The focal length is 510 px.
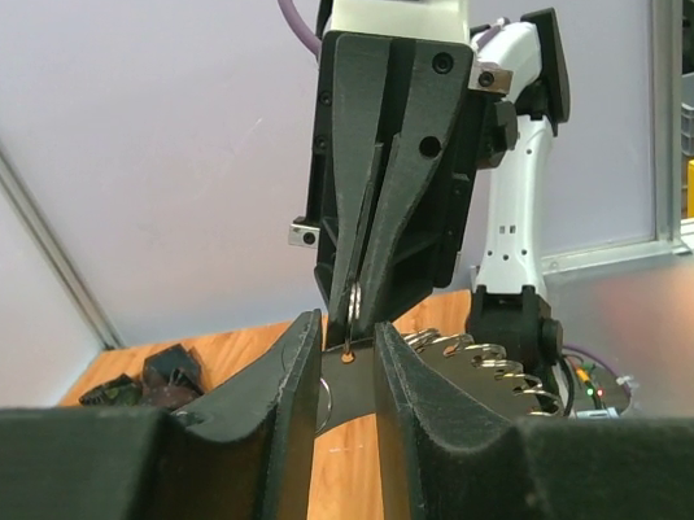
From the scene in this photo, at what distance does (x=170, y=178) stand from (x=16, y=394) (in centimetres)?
43.2

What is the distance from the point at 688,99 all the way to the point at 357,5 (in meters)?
2.052

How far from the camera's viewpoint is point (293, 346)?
0.115 meters

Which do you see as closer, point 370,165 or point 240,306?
point 370,165

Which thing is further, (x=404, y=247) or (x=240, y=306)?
(x=240, y=306)

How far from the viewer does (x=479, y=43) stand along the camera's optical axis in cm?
46.3

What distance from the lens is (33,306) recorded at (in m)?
0.874

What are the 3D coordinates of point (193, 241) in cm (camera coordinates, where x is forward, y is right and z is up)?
(88.9, -26.9, 3.2)

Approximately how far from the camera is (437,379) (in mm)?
97

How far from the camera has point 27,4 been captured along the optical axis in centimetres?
73.5

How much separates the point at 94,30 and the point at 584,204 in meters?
0.774

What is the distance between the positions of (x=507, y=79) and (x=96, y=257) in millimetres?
905

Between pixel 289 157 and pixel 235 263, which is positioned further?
pixel 235 263

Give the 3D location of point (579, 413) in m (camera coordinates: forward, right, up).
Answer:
(0.539, 0.249, -0.165)

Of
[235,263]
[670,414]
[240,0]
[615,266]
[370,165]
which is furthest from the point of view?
[235,263]

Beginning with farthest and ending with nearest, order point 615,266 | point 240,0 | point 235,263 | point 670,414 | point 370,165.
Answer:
point 235,263 → point 615,266 → point 240,0 → point 670,414 → point 370,165

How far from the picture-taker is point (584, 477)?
32mm

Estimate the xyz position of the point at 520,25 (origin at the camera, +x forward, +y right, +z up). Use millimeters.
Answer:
(478, 164, 222)

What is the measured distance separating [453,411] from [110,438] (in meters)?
0.058

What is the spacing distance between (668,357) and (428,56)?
0.540 metres

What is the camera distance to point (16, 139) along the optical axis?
0.840 metres

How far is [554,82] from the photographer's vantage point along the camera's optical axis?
51.0 centimetres

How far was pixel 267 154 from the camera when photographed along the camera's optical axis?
2.608ft
